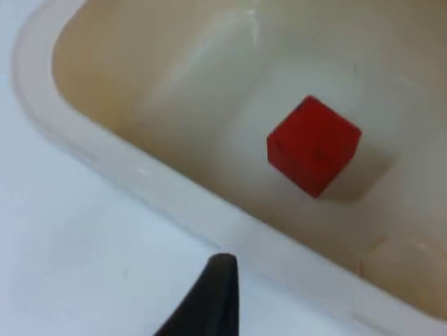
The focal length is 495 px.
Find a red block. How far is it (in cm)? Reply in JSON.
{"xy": [314, 145], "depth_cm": 35.5}
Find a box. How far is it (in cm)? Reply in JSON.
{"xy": [162, 189], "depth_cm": 25.5}
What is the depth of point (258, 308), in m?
0.353
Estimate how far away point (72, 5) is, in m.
0.314
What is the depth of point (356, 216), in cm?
38.6
